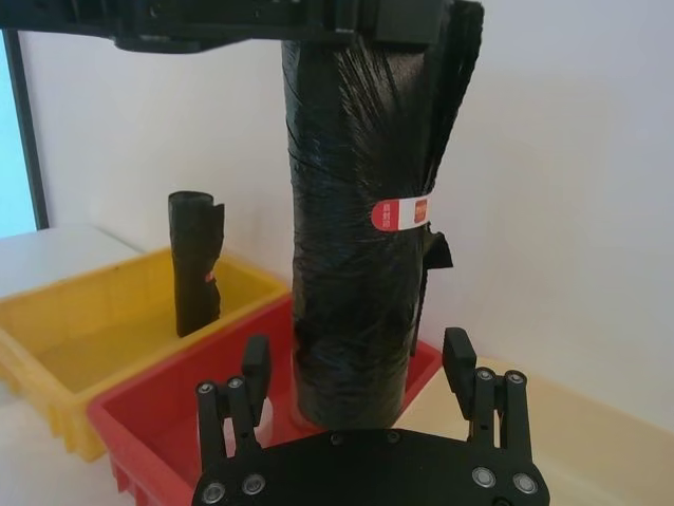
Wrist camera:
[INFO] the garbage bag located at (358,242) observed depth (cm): 13.9
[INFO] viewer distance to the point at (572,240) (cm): 32.2
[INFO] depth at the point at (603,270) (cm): 31.6
